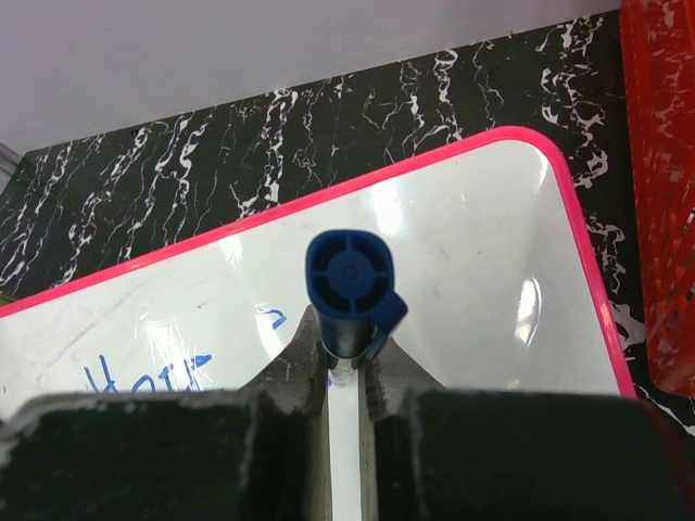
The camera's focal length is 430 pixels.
Question: the camera and the blue-capped marker located at column 353, row 287 more than 4 centimeters apart? Reply YES or NO.
Answer: YES

Question: The spot at column 49, row 179 and the spot at column 565, row 236: which of them is farther from the lens? Tell me briefly.
Answer: It's the spot at column 49, row 179.

Question: The spot at column 584, row 309 is how far from the camera (centimeters)? Tell me briefly.
Answer: 18.8 centimeters.

Question: Which has the larger depth value, the spot at column 482, row 320 or the spot at column 238, row 61? Tell me briefly.
Answer: Probably the spot at column 238, row 61.

Question: So is the spot at column 160, row 303 further from the camera than 50 centimeters, would you say? Reply YES or NO.
Answer: NO

